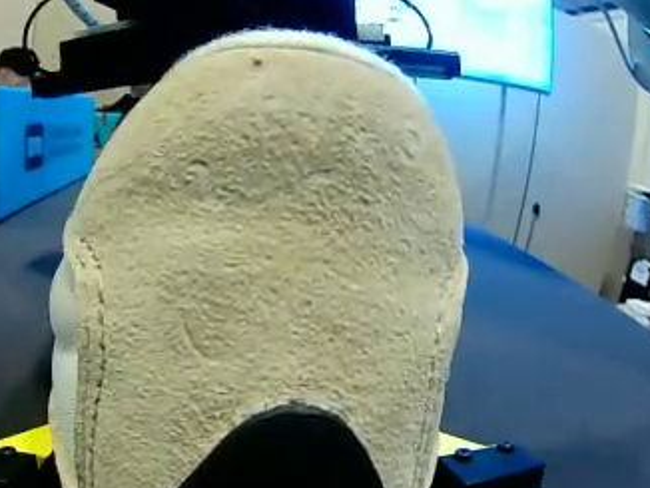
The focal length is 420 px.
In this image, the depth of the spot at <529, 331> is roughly 284 millimetres.
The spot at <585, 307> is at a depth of 360 millimetres.
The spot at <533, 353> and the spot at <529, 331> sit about 37 millimetres from each other.
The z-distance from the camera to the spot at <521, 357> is 244 millimetres.
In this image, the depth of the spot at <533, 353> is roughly 250 millimetres.
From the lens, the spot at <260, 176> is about 64 millimetres away.
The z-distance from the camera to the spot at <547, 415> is 184 millimetres.
